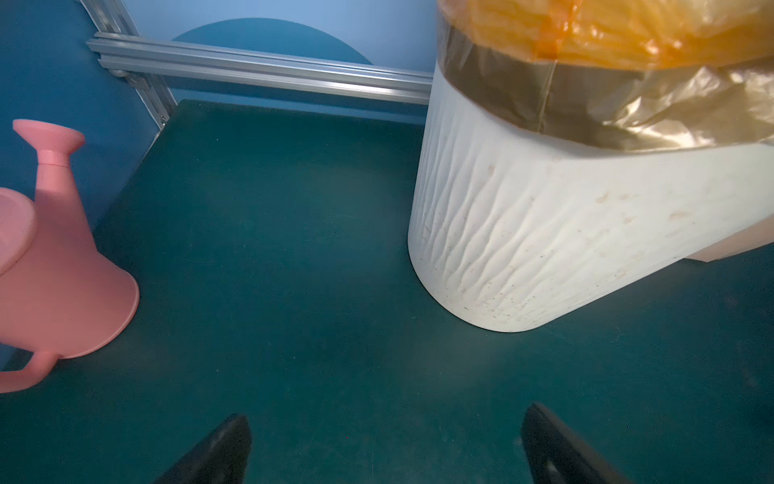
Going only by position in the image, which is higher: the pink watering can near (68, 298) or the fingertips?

the pink watering can near (68, 298)

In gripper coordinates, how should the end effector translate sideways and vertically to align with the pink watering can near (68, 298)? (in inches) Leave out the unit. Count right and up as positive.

-10.0, -1.2

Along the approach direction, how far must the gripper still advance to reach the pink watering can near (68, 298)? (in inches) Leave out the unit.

5.1

